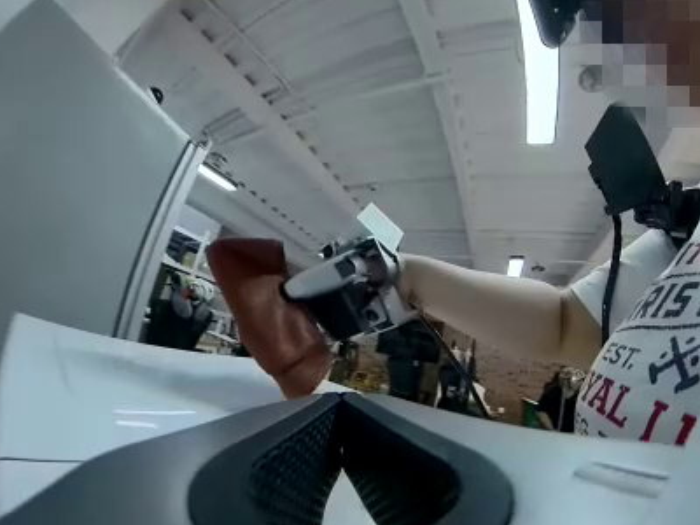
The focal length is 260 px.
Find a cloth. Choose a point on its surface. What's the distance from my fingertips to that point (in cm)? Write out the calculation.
Where the fingertips would meet: pixel (355, 392), depth ≈ 11.0 cm
Cloth: pixel (279, 331), depth ≈ 23.8 cm
Ahead = object depth - fingertip depth = 23.8 - 11.0 = 12.8 cm
Right of the fingertips ≈ -6.2 cm
Down from the fingertips ≈ 0.3 cm
Total distance = sqrt(ahead^2 + right^2 + down^2) = sqrt(12.8^2 + (-6.2)^2 + 0.3^2) = 14.2 cm
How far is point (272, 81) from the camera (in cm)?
193.7
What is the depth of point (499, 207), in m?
2.84
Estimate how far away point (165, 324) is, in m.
1.81
